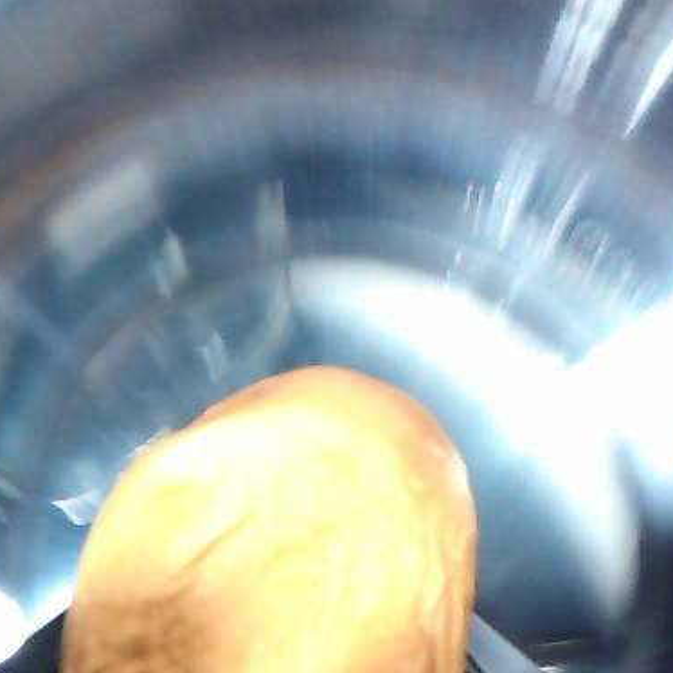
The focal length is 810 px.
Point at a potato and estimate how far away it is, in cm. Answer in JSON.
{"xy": [265, 636], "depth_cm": 8.4}
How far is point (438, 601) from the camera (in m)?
0.09
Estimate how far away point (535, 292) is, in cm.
14.2
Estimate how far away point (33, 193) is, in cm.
14.5
